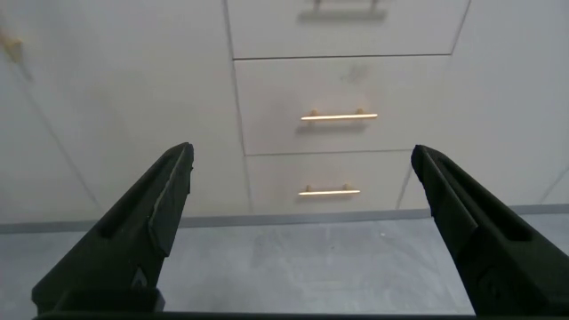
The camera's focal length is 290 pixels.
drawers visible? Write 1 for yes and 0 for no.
1
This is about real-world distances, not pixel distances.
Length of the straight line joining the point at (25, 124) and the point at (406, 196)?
93.3 centimetres
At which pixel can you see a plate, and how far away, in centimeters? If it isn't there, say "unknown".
unknown
